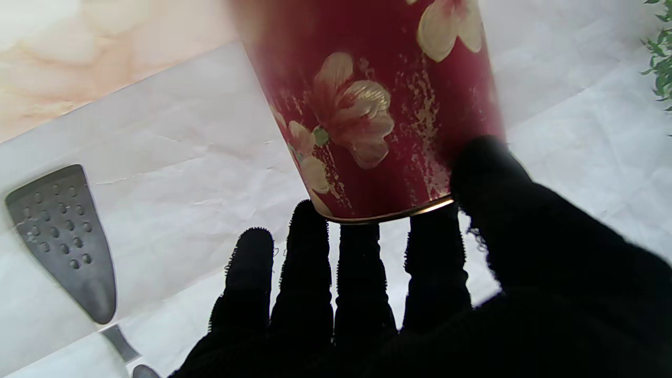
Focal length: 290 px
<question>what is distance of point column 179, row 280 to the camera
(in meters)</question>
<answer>0.302</answer>
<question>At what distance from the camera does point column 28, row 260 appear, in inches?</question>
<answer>10.8</answer>
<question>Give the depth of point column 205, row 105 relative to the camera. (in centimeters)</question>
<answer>31.9</answer>
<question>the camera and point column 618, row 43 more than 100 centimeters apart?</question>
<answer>No.</answer>
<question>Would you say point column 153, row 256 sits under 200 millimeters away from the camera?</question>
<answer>No.</answer>
